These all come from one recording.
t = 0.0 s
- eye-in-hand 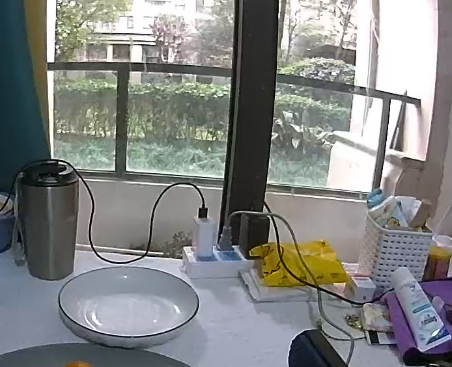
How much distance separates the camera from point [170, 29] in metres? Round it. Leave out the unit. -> 0.84
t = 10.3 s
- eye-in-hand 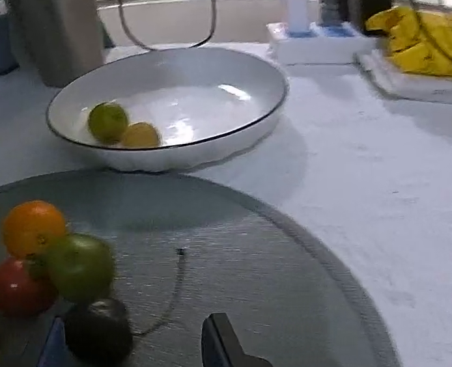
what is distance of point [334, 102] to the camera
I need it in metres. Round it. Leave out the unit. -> 0.32
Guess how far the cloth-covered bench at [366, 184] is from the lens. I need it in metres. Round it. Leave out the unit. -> 0.23
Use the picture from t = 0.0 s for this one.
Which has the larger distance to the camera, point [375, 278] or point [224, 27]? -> point [224, 27]
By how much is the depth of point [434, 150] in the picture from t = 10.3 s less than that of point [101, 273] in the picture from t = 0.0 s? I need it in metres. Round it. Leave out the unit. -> 0.28
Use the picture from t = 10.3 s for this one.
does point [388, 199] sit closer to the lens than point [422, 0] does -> Yes
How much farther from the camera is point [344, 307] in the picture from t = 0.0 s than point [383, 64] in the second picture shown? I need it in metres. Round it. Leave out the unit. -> 0.22
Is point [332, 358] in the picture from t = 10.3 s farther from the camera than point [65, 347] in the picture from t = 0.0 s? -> No
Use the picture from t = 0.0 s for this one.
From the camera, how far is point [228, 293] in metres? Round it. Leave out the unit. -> 0.58
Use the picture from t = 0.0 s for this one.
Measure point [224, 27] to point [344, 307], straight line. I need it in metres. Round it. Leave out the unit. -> 0.61
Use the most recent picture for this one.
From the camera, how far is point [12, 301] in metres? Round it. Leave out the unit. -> 0.14
